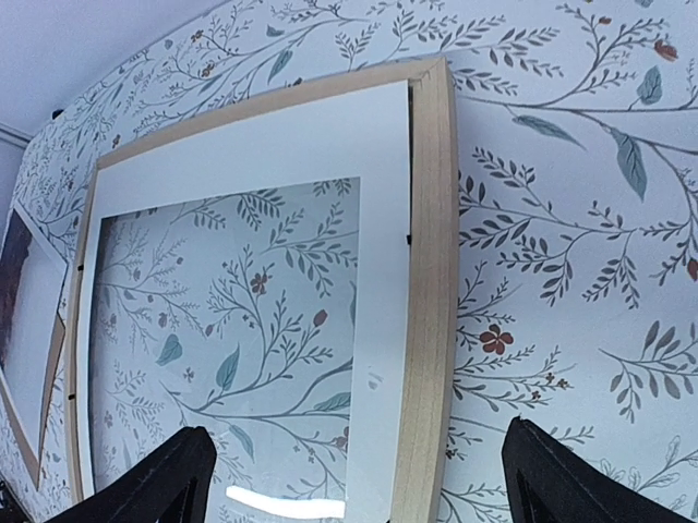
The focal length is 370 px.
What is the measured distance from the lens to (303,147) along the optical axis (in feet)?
0.638

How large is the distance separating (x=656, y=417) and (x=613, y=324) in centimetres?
5.2

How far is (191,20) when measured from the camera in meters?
0.342

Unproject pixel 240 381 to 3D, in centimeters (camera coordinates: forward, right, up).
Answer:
(21.4, -6.8, -7.5)

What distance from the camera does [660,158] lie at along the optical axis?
0.138 metres

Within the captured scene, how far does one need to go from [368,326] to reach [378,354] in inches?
0.54

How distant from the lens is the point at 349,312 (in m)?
0.193

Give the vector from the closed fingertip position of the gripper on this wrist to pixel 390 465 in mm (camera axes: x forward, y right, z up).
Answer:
(57, 17, -41)

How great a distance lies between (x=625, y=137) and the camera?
0.148 metres

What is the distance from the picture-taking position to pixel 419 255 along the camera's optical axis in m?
0.162

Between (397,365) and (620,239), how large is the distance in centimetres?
12.1

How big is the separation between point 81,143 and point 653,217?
1.942ft

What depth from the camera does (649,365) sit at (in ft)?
0.417

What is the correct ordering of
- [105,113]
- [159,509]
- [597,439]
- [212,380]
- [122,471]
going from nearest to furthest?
[159,509] < [597,439] < [212,380] < [122,471] < [105,113]

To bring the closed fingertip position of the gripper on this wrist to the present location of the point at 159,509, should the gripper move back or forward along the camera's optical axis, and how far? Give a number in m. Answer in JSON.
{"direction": "back", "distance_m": 0.030}

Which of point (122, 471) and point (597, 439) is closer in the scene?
point (597, 439)

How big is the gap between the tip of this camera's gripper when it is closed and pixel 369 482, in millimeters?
78

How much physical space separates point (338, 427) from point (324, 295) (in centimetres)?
7.2

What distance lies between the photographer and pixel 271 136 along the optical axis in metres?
0.206

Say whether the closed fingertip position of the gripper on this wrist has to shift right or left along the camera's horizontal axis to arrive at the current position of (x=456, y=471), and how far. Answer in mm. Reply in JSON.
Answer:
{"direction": "right", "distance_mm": 49}

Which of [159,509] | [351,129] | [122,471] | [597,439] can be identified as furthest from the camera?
[122,471]

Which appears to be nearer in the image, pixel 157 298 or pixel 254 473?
pixel 254 473

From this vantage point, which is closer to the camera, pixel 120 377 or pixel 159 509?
pixel 159 509

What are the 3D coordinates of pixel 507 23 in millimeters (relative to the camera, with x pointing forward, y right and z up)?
(185, 98, 147)

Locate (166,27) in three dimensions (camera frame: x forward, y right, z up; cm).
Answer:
(36.4, -23.2, 29.1)

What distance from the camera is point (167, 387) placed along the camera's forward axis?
9.44 inches

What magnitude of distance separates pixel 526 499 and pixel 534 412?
0.079 metres
